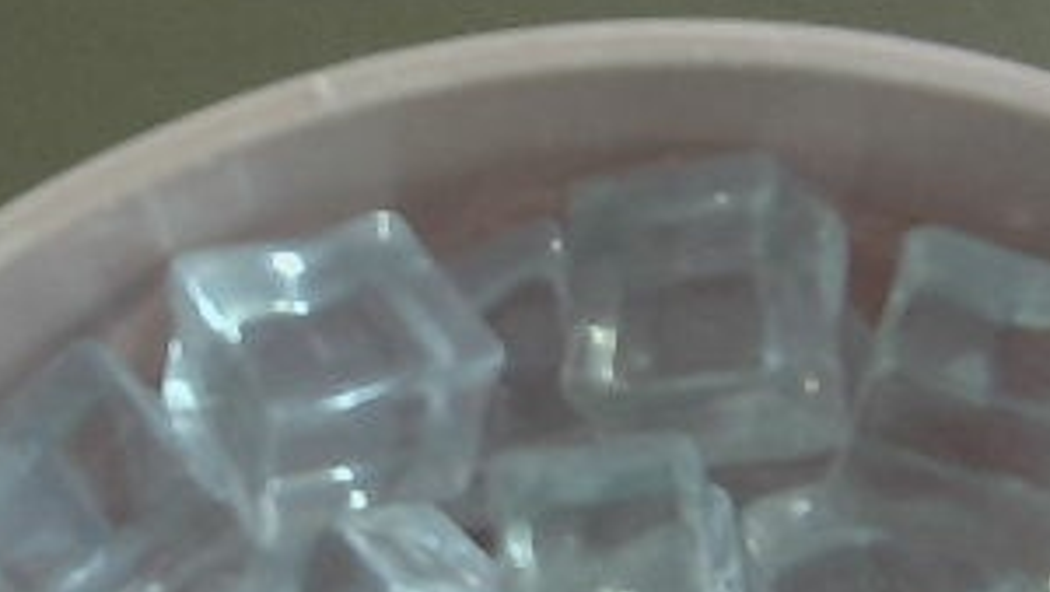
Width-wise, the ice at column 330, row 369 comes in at 3.1cm.
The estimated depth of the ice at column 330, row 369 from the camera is 15.1cm.
